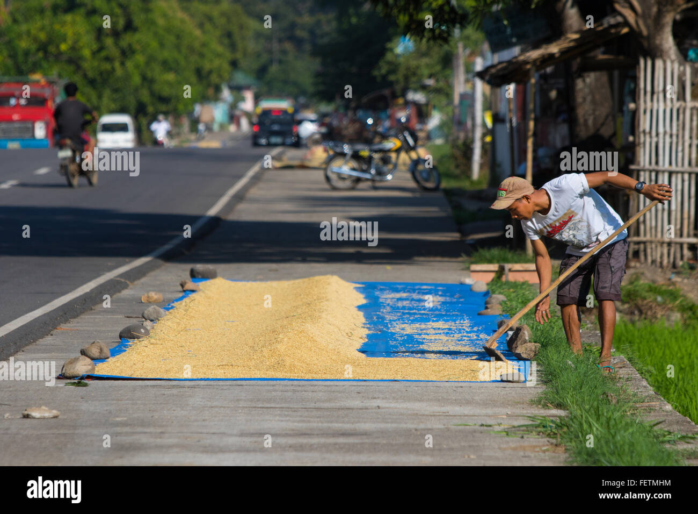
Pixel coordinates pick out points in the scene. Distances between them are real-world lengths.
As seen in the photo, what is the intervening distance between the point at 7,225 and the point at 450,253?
7.95 meters

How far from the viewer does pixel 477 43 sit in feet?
228

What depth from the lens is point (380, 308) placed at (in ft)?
59.8

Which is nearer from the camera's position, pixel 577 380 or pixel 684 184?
pixel 577 380

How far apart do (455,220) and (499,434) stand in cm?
2524

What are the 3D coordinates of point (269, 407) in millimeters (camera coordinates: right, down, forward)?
(-445, 846, 11250)

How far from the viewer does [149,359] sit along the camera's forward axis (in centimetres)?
1355

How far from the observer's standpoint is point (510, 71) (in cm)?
2504

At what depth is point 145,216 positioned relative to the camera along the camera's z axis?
35082 mm

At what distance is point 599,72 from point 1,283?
33.7ft

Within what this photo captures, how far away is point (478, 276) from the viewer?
21.8m

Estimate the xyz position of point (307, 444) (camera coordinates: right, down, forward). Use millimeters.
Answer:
(-205, 924, 9863)

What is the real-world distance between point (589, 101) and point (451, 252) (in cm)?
285

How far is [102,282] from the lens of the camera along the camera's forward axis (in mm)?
20283

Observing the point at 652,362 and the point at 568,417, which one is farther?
the point at 652,362

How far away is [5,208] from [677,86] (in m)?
17.6

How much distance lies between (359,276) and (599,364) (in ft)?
30.7

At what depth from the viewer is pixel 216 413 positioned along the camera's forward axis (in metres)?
11.0

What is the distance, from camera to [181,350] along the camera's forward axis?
14.3 metres

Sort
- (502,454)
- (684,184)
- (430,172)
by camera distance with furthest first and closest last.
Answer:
(430,172)
(684,184)
(502,454)

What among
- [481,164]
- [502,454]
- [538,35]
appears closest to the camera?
[502,454]

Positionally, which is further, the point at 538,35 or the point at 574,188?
the point at 538,35

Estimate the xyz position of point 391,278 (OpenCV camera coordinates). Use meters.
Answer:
(0.47, 0.24, 22.28)
